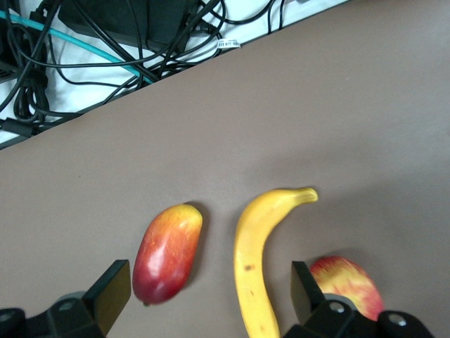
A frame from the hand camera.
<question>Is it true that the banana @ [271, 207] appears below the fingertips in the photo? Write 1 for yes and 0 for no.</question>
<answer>0.</answer>
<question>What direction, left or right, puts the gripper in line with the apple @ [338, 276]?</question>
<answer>Confirmed: right.</answer>
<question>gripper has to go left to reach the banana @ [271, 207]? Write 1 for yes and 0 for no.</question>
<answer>0</answer>
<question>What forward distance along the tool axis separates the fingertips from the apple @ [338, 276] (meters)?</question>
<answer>That'd be 0.088 meters.</answer>
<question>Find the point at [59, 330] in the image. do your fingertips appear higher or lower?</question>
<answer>In the image, the fingertips appear higher than the point at [59, 330].</answer>
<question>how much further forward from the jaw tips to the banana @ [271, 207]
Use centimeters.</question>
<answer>13.6 centimeters from the fingertips.</answer>
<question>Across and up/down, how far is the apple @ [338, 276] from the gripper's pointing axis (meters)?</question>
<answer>Move 0.115 meters to the right and 0.044 meters down.</answer>
